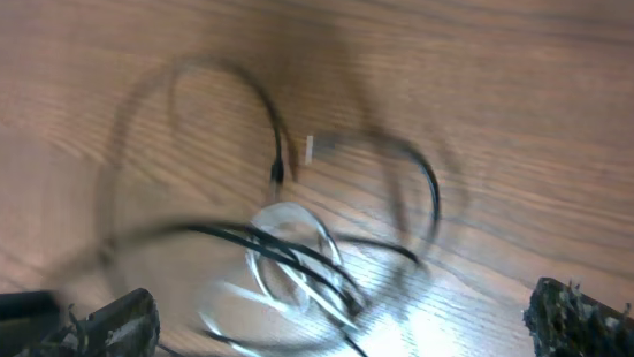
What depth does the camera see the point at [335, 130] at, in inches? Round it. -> 13 inches
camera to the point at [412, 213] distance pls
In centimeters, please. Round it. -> 30 centimeters
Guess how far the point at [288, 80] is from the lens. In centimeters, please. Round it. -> 35 centimeters
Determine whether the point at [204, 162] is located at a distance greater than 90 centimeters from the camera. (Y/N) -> N
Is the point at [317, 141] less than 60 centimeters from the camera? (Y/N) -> Y
